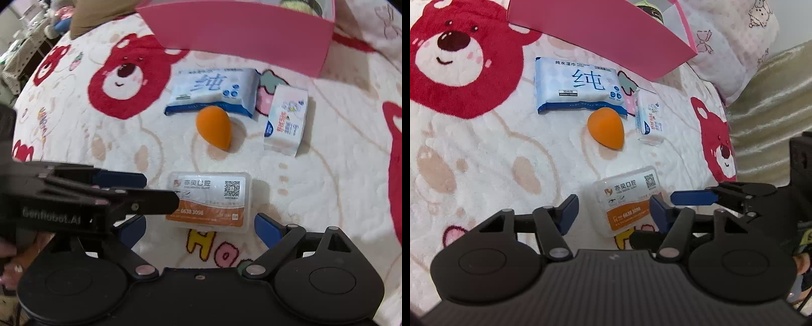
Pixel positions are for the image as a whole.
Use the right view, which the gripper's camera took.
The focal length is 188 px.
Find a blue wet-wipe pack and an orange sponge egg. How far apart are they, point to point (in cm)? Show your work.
Blue wet-wipe pack: pixel (579, 86), depth ≈ 20.9 cm
Orange sponge egg: pixel (606, 127), depth ≈ 21.2 cm
Offset across the image ≈ 6.0 cm
Depth offset = 21.2 - 20.9 = 0.3 cm
Total distance = √(offset across the image² + depth offset²) = √(6.0² + 0.3²) = 6.0 cm
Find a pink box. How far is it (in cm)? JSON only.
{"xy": [600, 32], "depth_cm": 22.5}
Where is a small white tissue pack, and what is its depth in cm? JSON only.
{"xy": [650, 121], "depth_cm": 26.5}
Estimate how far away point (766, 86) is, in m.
0.606
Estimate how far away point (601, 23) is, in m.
0.208
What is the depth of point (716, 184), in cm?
36.0
